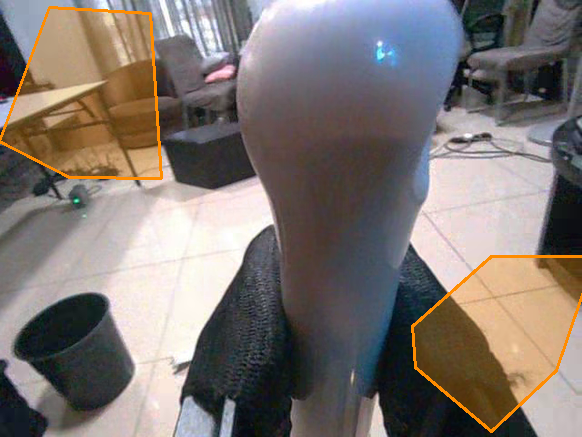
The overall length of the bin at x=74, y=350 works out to 31 centimetres.
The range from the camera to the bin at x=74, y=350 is 87 centimetres.
